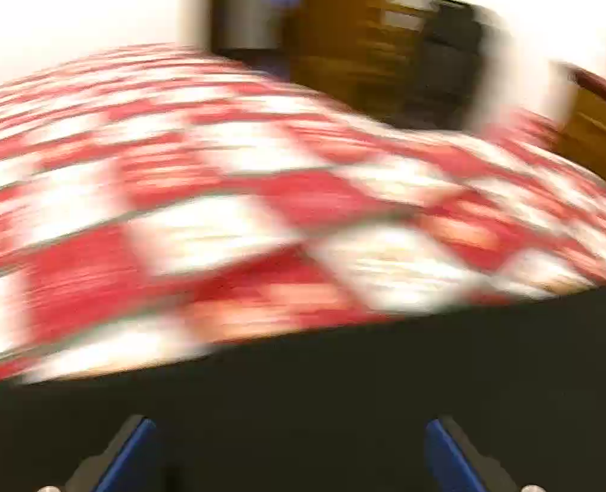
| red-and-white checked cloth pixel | column 192, row 224 |
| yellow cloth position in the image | no yellow cloth visible |
